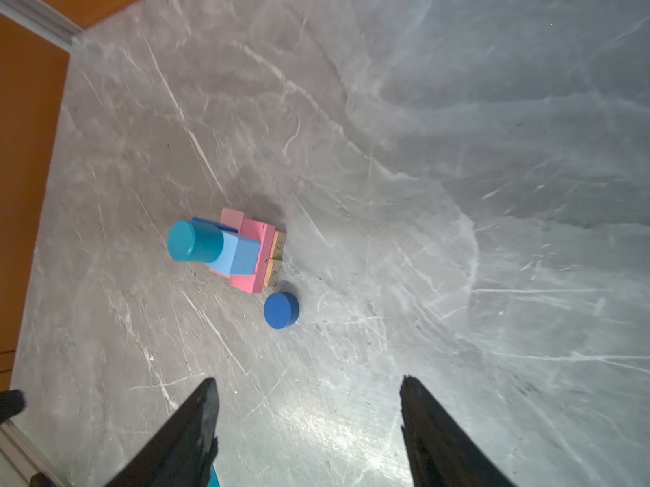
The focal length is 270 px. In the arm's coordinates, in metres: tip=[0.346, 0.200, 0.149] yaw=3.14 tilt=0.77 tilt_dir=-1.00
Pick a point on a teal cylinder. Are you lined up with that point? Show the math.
Teal cylinder: at (195, 242)
Where the gripper would land if lowered vertically: (389, 330)
Gap right in the image ≈ -0.117 m
Gap up in the image ≈ 0.063 m
Image right, in the arm's axes = (cos(yaw), sin(yaw)) = (cos(3.14), sin(3.14)) = (-1.000, 0.002)
Image up, in the arm's axes = (-sin(yaw), cos(yaw)) = (-0.002, -1.000)
Move = gap right · image right + gap up · image up = -0.117 · (-1.000, 0.002) + 0.063 · (-0.002, -1.000) = (0.117, -0.063) m
New position = tip + move = (0.346, 0.200) + (0.117, -0.063) = (0.463, 0.137) m
Length of the move = √(0.117² + (-0.063)²) = 0.133 m
Lined up (within 0.02 m)? 0.133 ≥ 0.02, so no
